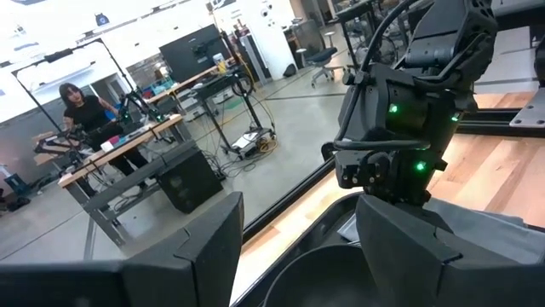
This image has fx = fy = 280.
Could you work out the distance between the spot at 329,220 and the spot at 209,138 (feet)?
12.7 ft

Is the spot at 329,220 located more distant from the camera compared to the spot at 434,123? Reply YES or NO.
YES

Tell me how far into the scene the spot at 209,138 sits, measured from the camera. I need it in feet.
13.7 ft

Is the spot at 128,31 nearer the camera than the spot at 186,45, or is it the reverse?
the spot at 186,45

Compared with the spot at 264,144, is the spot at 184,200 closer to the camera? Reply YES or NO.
YES

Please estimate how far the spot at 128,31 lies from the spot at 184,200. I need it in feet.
11.1 ft

